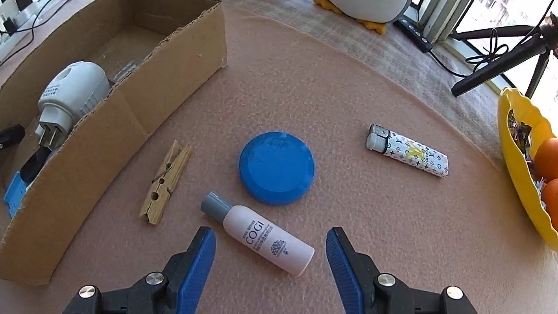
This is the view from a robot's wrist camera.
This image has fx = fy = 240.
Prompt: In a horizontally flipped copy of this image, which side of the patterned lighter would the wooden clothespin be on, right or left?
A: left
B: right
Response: B

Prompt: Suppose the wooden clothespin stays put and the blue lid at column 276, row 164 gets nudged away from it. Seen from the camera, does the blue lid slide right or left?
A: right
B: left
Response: A

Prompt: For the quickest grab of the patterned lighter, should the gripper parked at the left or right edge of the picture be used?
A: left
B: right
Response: B

